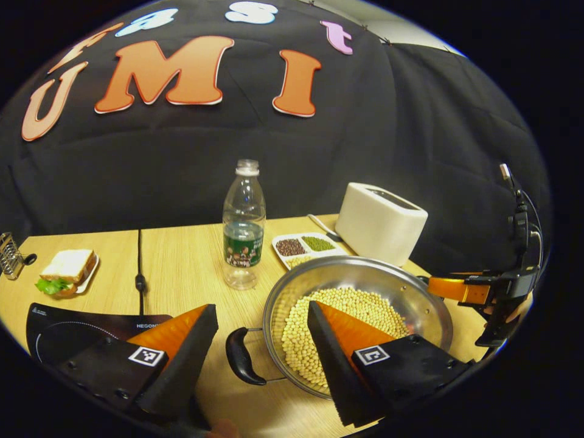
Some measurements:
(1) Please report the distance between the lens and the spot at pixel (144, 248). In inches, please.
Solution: 13.0 inches
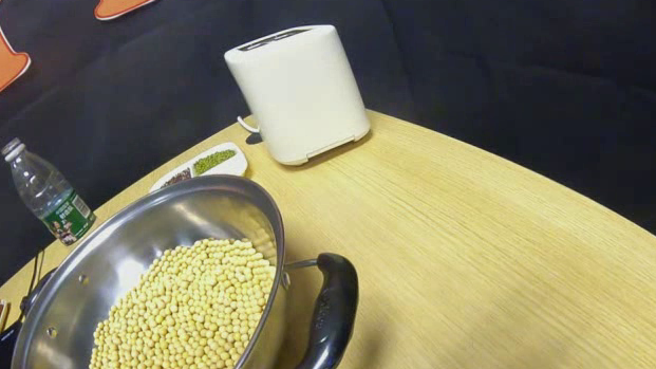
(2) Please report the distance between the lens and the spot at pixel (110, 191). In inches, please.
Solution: 25.8 inches
